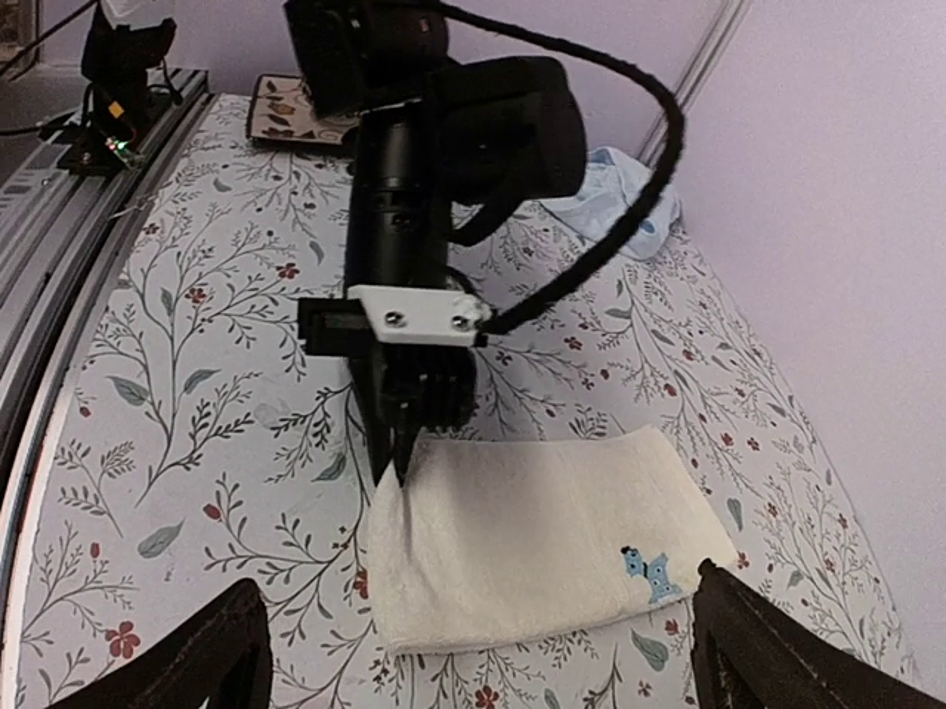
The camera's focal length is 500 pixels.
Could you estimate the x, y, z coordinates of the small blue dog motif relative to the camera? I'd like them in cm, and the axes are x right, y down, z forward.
(11.7, 14.4, 29.2)
